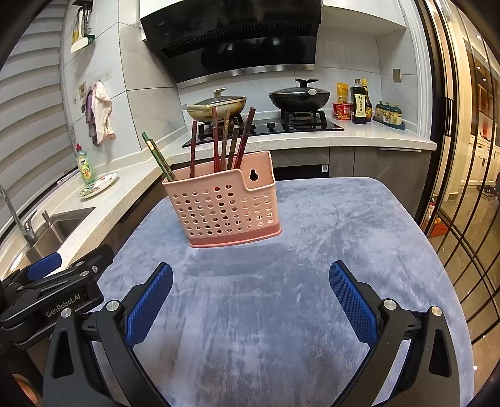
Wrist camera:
estimated width of the pink perforated utensil holder:
17.7 centimetres
viewer distance to the red chopstick near [216, 137]:
30.8 centimetres
closest to lens, the dark brown chopstick near [252, 109] or the pink perforated utensil holder:
the dark brown chopstick
